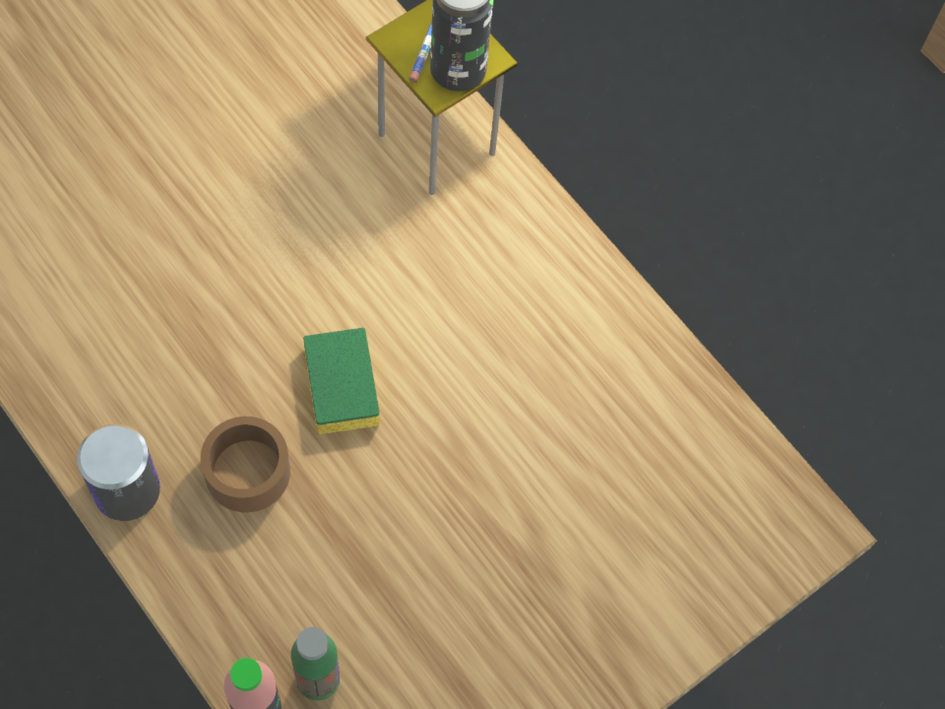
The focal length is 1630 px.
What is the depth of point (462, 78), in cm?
179.8
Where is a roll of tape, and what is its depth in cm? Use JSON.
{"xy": [236, 434], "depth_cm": 183.0}
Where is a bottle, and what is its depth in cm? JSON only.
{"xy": [315, 664], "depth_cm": 162.2}
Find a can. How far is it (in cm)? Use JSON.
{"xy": [119, 472], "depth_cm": 171.3}
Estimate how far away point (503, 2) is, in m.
3.140
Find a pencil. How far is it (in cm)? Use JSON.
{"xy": [421, 57], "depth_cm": 183.3}
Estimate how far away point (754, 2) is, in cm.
316.8
